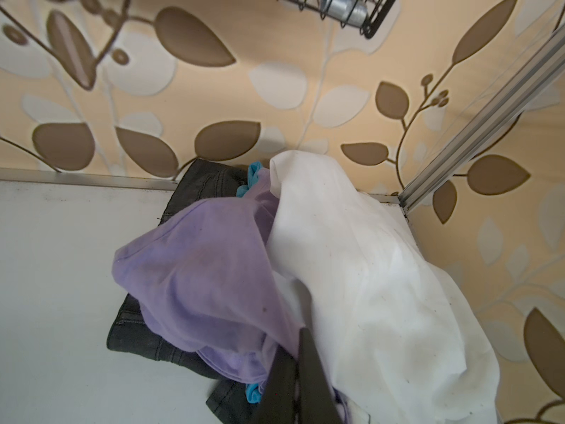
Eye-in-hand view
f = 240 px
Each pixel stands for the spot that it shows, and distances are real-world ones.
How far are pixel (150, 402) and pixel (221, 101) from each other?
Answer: 34.0 cm
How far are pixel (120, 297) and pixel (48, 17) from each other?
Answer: 28.4 cm
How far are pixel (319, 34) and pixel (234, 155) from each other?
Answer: 20.6 cm
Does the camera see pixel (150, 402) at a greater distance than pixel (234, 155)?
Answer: no
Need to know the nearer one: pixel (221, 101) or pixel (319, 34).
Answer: pixel (319, 34)
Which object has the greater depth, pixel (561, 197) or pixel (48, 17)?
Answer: pixel (561, 197)
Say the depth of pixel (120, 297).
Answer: 30.5 cm
